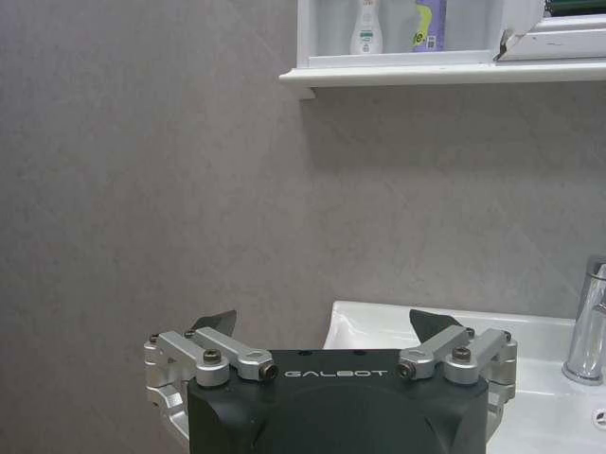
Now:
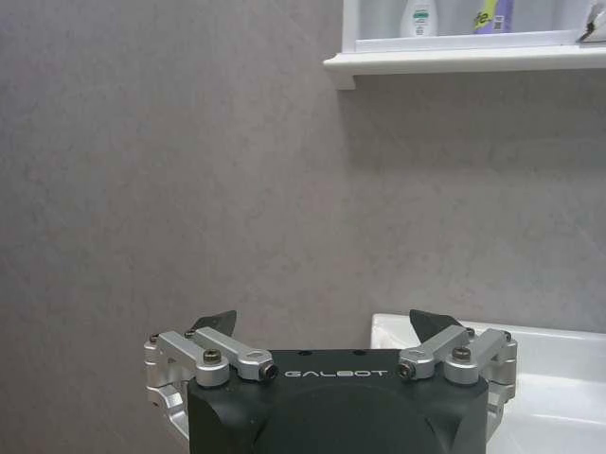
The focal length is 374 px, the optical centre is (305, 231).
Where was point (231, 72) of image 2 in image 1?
[205, 83]
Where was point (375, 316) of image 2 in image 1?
[336, 303]
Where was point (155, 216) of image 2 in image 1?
[138, 213]
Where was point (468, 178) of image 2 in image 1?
[415, 178]
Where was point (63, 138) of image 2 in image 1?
[54, 143]
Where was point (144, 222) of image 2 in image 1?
[128, 219]
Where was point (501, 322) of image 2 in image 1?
[449, 307]
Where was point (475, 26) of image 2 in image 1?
[413, 44]
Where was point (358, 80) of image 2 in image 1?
[316, 92]
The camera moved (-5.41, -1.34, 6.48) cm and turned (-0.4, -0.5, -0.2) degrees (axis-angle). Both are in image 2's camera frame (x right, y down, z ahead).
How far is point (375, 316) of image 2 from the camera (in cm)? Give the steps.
Same point in image 1: (336, 303)
Lens distortion: small
Without the rotation = (336, 303) rotated by (0.4, 0.5, 0.2) degrees = (339, 300)
Disparity in x = 339 - 375 = -36 px
Pixels from centre = 339 - 305 = 34 px
Depth = (focal length × move right - pixels from centre × move ahead) / disparity = (374 × (-5.41) - 34 × 6.48) / (-36) = (-2023.34 - 220.32) / (-36) = -2243.66 / (-36) = 62.3 cm
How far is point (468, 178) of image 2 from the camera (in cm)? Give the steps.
Same point in image 1: (415, 178)
Lens distortion: small
Without the rotation = (415, 178) rotated by (0.4, 0.5, 0.2) degrees = (419, 176)
Disparity in x = 419 - 468 = -49 px
Pixels from centre = 419 - 305 = 114 px
Depth = (focal length × move right - pixels from centre × move ahead) / disparity = (374 × (-5.41) - 114 × 6.48) / (-49) = (-2023.34 - 738.72) / (-49) = -2762.06 / (-49) = 56.4 cm
